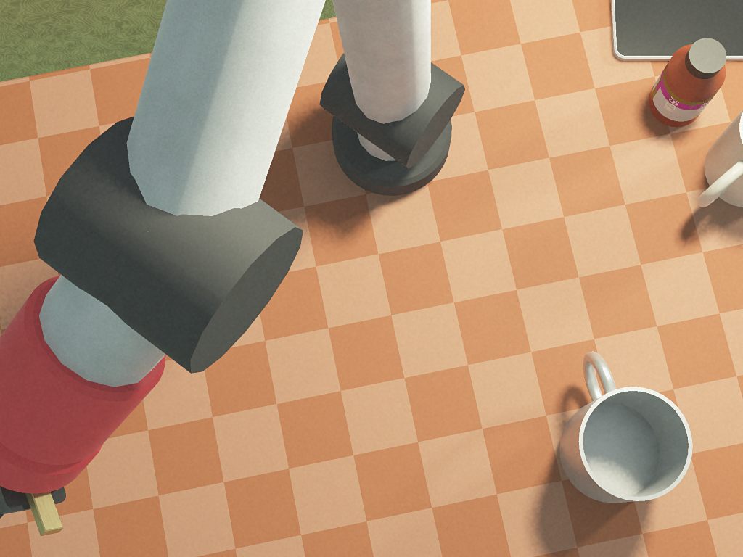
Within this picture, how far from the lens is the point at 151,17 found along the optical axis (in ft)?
5.564

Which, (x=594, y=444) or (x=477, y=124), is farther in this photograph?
(x=477, y=124)

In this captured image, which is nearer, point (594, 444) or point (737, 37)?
point (594, 444)

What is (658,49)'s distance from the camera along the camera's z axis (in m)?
1.009

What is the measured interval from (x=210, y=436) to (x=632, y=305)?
375 millimetres

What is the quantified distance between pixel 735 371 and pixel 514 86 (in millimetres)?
314

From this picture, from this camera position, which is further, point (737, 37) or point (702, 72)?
point (737, 37)

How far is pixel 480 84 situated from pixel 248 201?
57.5cm

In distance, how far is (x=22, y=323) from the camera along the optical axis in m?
0.519

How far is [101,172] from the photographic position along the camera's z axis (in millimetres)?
465

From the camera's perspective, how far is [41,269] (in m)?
0.980

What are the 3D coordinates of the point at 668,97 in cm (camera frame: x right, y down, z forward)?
(25.2, -15.3, 95.6)

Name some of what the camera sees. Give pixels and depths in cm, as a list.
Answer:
- bottle (688, 83): 92.4 cm

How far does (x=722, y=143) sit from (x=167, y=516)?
556mm

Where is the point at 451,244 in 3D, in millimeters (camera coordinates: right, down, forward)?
(70, -29, 981)

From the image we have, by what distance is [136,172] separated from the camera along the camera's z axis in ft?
1.519

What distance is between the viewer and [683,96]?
936mm

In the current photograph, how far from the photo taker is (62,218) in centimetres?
46.7
